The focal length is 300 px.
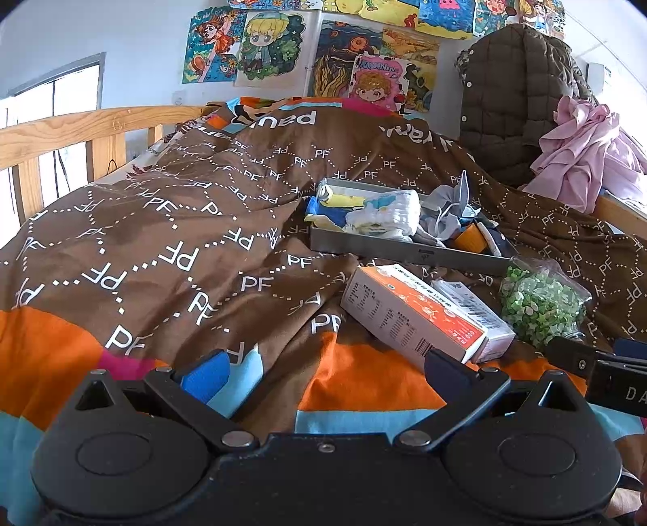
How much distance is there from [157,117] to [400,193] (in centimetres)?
61.6

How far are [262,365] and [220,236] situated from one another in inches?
6.46

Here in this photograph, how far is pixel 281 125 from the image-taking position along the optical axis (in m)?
0.720

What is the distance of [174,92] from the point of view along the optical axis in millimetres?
1005

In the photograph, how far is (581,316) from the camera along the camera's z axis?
28.1cm

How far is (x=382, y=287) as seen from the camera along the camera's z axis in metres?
0.262

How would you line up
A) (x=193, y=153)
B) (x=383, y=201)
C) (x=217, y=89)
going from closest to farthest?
1. (x=383, y=201)
2. (x=193, y=153)
3. (x=217, y=89)

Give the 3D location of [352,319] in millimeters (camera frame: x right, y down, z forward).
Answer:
(24, 38, 284)

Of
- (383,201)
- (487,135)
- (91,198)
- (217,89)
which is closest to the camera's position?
(91,198)

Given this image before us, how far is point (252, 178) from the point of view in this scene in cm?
52.2

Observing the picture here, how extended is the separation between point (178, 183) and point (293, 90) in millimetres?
959

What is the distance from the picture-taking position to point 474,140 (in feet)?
2.821

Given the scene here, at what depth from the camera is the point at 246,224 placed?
0.333m

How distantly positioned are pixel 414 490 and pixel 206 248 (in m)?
0.276

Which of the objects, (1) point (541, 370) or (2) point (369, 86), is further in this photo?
(2) point (369, 86)

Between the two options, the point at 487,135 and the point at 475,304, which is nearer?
the point at 475,304

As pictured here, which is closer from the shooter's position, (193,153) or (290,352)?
(290,352)

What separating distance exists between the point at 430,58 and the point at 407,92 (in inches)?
8.17

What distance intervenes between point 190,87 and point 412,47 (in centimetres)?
95.6

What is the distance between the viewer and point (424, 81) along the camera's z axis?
1042 millimetres

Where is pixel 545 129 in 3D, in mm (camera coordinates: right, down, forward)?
(626, -431, 623)

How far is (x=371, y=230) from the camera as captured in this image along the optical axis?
44.0 cm

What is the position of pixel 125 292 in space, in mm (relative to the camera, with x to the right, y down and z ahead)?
(-158, 10, 198)
